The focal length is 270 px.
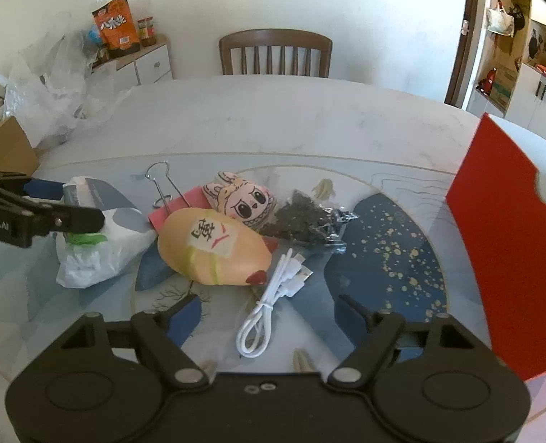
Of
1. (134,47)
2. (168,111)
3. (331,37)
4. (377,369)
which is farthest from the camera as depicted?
(331,37)

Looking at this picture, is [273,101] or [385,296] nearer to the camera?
[385,296]

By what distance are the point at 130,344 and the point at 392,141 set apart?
35.8 cm

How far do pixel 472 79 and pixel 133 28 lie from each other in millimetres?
2996

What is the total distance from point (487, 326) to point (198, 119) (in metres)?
0.423

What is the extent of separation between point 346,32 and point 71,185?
1.138 meters

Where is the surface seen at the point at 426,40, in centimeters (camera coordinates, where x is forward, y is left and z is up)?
(82.4, -66.4, 80.2)

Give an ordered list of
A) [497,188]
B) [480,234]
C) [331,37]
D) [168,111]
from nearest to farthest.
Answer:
[497,188] < [480,234] < [168,111] < [331,37]

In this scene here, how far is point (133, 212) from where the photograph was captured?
0.199 meters

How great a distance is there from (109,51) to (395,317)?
122.7cm

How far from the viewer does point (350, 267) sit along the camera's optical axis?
195mm

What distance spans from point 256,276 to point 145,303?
0.285ft

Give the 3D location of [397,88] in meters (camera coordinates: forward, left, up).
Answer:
(1.031, -0.574, 0.623)

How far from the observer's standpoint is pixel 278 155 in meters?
0.293

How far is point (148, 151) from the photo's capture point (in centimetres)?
31.1

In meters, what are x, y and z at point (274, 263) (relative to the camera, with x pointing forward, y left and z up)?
(0.177, -0.001, -0.028)

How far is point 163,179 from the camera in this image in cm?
26.9

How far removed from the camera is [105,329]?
7.0 cm

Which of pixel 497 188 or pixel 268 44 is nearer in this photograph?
pixel 497 188

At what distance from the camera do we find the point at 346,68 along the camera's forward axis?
100.7cm

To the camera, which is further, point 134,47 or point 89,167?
point 134,47

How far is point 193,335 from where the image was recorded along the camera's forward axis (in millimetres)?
159

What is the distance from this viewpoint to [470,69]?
1905 millimetres
